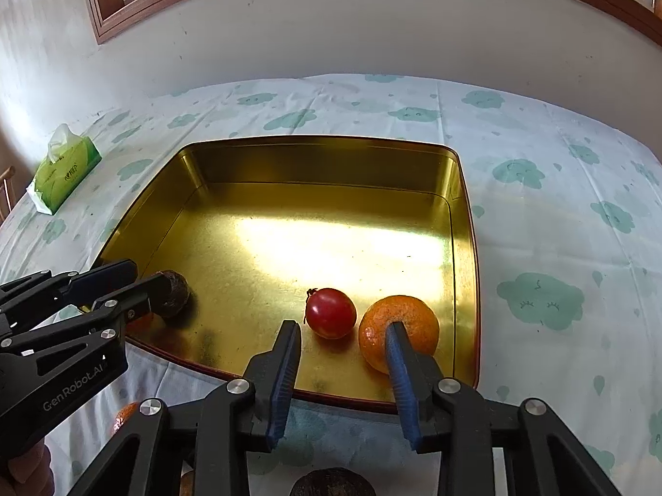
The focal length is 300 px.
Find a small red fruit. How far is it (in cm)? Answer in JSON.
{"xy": [331, 313], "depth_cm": 15.2}
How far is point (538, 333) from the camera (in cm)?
15.5
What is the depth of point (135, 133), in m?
0.41
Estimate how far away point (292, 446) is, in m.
0.13
